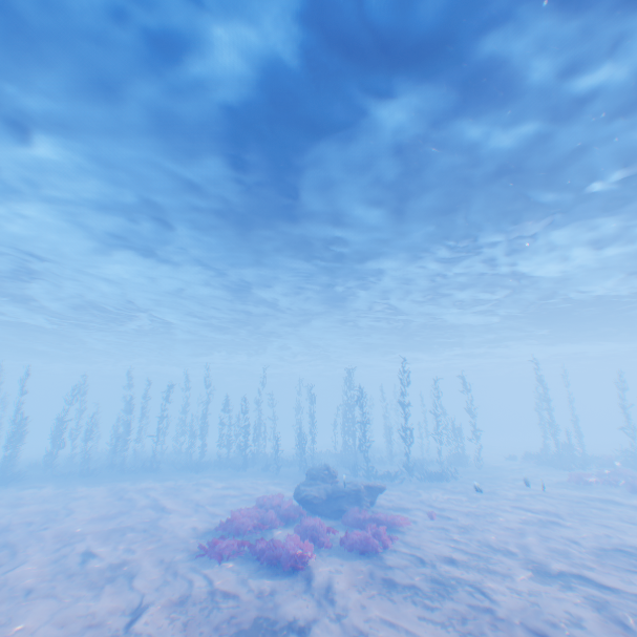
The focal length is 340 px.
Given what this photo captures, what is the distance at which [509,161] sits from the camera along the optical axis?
11.9 meters

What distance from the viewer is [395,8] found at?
7315 millimetres

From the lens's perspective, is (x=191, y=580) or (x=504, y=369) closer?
(x=191, y=580)

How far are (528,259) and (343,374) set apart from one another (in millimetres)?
58568

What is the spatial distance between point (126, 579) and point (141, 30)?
13.7 metres

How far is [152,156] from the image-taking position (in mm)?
11471

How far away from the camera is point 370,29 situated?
7.71m

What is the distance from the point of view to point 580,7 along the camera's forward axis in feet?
24.2

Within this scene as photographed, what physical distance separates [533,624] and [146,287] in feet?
80.7

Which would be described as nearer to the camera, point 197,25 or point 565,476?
point 197,25

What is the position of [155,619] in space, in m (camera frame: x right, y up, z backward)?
(-3.45, -6.36, -7.21)

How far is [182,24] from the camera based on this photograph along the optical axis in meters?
7.53

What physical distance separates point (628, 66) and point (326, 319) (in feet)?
82.6

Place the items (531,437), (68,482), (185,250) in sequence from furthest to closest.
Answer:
(531,437)
(68,482)
(185,250)

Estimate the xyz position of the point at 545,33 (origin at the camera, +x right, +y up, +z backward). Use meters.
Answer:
(5.35, 6.75, -7.85)

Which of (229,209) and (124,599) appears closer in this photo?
(124,599)

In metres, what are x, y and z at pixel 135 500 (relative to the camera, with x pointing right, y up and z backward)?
(-9.34, -9.25, -17.25)

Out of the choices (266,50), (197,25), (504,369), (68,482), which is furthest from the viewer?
(504,369)

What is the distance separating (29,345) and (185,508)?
4100 centimetres

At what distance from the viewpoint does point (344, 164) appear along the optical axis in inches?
470

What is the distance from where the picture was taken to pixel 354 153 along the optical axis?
1146 centimetres

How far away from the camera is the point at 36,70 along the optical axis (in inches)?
334

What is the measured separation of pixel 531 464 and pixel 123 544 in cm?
3025
